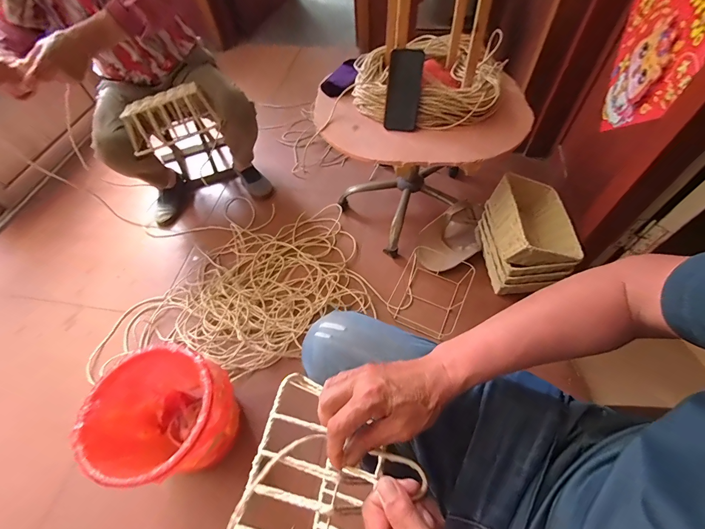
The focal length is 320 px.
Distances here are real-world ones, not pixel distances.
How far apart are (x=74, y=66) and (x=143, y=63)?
33.5cm

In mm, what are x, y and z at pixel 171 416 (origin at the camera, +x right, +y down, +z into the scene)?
(-452, 378, 810)

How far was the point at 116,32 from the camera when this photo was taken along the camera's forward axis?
2.239 ft

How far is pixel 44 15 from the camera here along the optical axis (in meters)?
0.802

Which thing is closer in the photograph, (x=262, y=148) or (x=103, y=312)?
(x=103, y=312)

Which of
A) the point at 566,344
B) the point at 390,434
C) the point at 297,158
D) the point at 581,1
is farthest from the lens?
the point at 297,158

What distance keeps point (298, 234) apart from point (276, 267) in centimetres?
14.6

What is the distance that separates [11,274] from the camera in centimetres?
114.4

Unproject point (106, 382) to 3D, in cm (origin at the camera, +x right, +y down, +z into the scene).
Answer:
(-49.2, 23.5, 64.9)

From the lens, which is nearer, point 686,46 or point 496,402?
point 496,402

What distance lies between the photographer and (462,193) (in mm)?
1275

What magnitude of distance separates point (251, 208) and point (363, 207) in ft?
1.392

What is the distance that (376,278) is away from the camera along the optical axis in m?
1.026

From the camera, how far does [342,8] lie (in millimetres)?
2338

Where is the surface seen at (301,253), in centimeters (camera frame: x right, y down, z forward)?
(-16.9, -3.7, 107.8)

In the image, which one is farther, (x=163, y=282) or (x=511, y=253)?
(x=163, y=282)

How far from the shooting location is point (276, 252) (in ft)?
3.580

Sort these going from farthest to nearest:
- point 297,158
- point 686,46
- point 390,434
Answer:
point 297,158
point 686,46
point 390,434

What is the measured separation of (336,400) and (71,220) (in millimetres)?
1373

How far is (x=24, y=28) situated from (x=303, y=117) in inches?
35.59

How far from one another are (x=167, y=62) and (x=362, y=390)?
112.0cm

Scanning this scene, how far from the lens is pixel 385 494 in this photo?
0.299 meters

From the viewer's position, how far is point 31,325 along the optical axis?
1.030 meters
